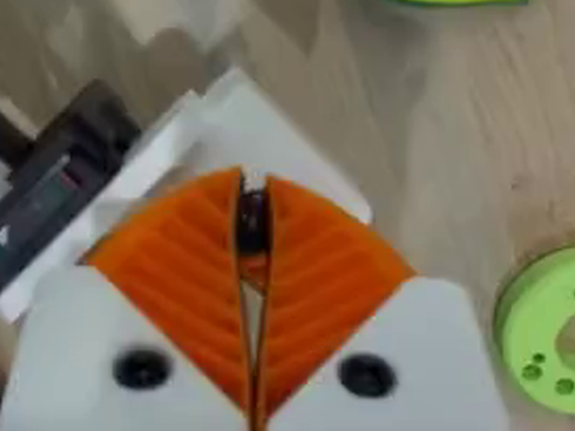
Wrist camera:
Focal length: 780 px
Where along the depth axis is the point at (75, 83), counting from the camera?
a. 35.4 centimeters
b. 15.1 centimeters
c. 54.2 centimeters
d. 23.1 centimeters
a
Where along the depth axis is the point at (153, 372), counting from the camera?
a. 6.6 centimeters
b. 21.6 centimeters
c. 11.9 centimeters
c
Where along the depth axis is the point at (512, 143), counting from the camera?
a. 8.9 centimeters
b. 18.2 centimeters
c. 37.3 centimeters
c
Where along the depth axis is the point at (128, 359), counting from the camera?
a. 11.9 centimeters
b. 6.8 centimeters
a
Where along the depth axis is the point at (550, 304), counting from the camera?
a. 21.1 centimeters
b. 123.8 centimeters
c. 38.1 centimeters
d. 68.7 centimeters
c
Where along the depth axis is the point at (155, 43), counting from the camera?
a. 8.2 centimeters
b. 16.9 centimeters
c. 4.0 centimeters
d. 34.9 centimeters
d
